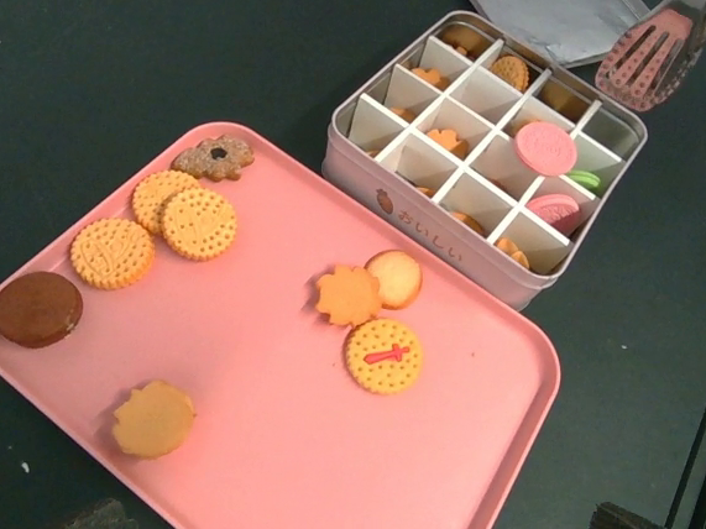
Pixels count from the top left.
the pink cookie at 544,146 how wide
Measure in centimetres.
4.5
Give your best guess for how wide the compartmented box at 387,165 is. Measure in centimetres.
18.5
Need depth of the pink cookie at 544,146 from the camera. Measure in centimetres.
37.9
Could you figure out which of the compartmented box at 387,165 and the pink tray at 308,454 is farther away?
compartmented box
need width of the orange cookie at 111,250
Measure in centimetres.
4.9
